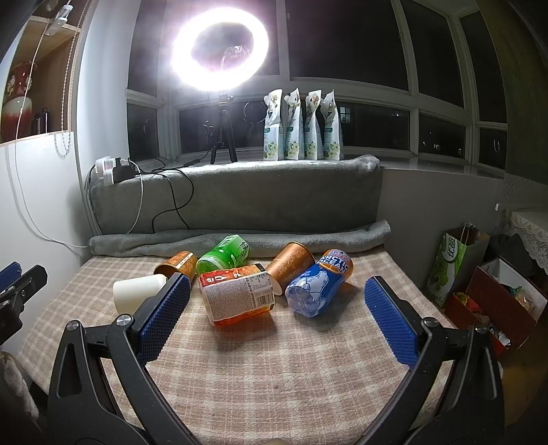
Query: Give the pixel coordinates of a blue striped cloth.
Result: Not found
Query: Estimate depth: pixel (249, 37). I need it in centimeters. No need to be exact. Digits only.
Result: 43
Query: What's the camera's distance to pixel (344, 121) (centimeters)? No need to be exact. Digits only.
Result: 115
